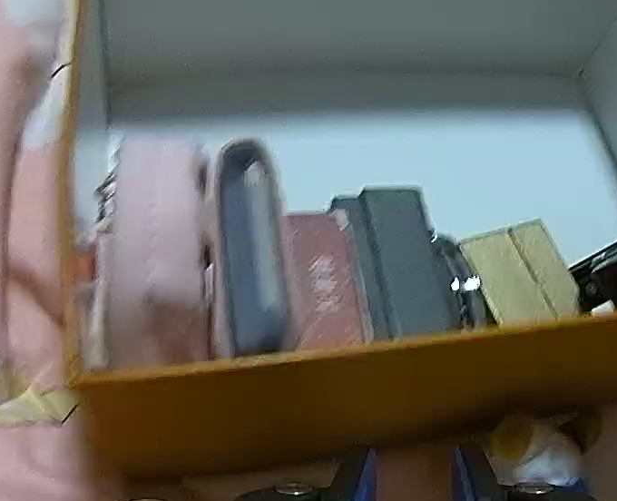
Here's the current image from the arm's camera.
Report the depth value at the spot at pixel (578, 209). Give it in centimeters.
35.9
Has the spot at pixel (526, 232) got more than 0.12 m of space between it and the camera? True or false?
true
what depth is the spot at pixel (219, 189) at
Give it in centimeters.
21.2
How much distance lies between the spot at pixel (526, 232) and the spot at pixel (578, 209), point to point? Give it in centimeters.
10.5
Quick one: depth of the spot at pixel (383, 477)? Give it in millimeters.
267
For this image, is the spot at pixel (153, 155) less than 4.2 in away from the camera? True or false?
false
